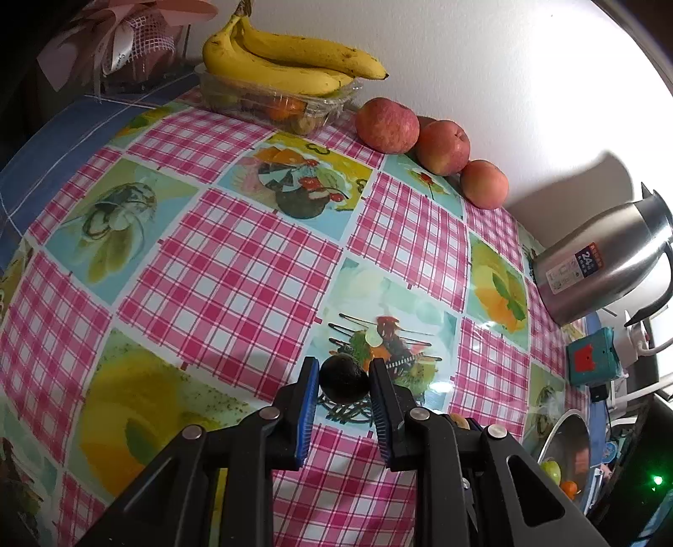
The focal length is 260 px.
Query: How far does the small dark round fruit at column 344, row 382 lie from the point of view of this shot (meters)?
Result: 0.111
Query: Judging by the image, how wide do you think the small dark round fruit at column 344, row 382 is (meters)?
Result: 0.021
